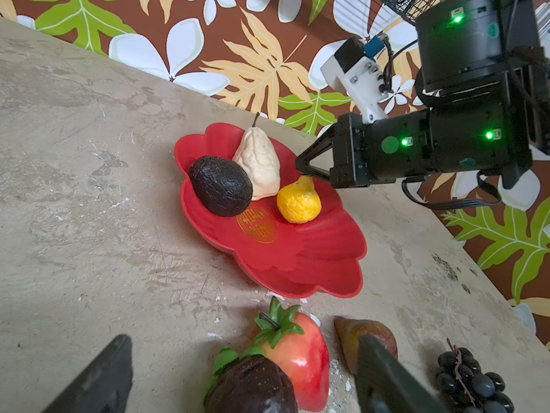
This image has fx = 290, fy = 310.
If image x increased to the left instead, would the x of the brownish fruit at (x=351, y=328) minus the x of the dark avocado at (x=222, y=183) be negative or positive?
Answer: Negative
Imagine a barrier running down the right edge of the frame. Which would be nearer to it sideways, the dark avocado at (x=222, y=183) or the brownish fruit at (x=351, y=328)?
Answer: The brownish fruit
